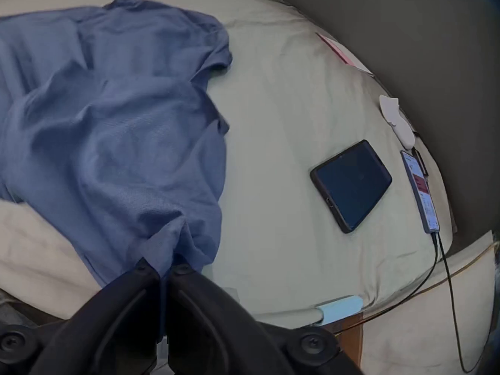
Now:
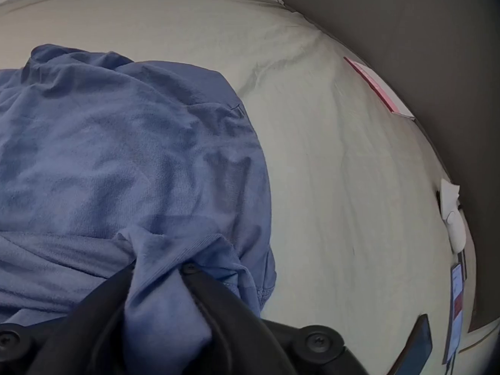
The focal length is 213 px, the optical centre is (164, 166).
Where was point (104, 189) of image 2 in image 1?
[162, 31]
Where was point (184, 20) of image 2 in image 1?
out of view
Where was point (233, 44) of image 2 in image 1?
[226, 12]
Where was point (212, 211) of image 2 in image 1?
[204, 41]
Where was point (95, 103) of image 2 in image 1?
[155, 14]
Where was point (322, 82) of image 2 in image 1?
[283, 34]
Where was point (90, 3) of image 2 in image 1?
out of view
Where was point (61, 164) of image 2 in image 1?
[143, 26]
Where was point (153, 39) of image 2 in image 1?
[178, 4]
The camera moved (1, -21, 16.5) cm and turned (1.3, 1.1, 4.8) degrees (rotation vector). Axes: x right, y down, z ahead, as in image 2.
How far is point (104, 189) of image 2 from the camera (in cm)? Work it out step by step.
Same point in image 1: (162, 31)
Lens distortion: too large to triangulate
Depth by eye ≈ 12.0 cm
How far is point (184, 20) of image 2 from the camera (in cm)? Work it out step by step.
Same point in image 1: out of view, so can't triangulate
Depth by eye ≈ 35.6 cm
